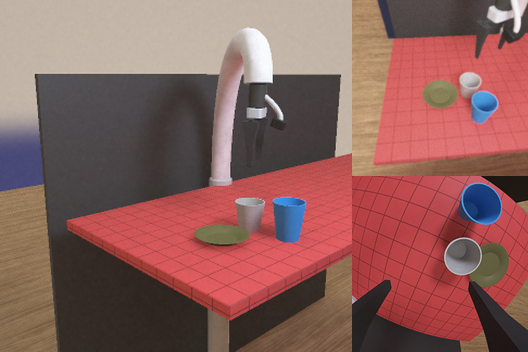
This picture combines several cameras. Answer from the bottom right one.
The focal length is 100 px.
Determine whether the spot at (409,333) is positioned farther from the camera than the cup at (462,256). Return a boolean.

True

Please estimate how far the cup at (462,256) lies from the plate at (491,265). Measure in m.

0.10 meters

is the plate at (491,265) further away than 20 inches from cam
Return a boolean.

False

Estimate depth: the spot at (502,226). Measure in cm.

25 centimeters

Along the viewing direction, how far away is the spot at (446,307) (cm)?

34 centimeters

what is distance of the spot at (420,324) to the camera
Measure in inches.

15 inches

